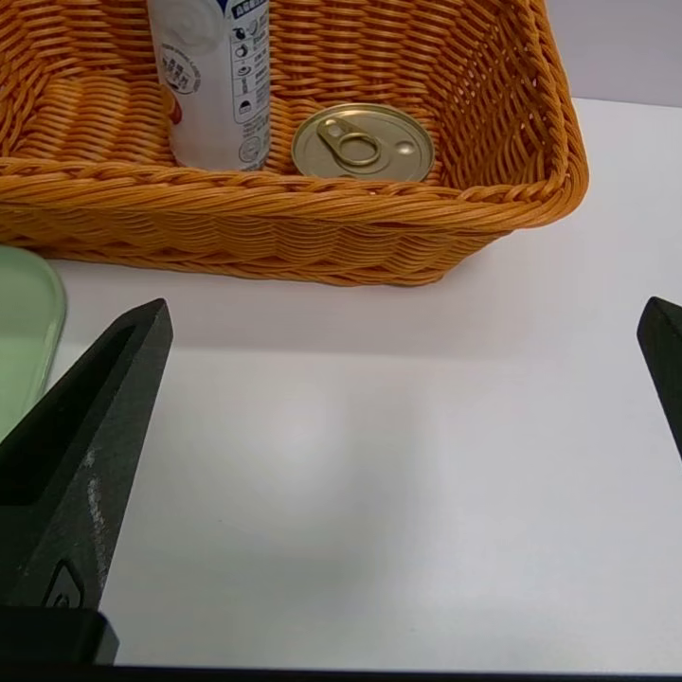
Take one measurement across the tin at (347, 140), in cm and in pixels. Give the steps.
Actual size: about 6.7 cm
Edges: (294, 137), (433, 145)
Apparent size = sqrt((433 - 294)^2 + (145 - 137)^2) = 139 px
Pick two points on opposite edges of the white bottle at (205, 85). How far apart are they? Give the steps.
Actual size: about 4.7 cm
Edges: (161, 85), (269, 85)
Apparent size = 269 - 161 = 108 px
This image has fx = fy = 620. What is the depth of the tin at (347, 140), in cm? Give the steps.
Distance from the camera = focal length * actual size / apparent size = 620 * 6.7 / 139 = 29.9 cm
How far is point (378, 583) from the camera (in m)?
0.24
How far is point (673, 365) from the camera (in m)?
0.11
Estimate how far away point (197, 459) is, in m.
0.26
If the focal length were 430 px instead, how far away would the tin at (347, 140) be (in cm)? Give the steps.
Distance from the camera = focal length * actual size / apparent size = 430 * 6.7 / 139 = 20.7 cm
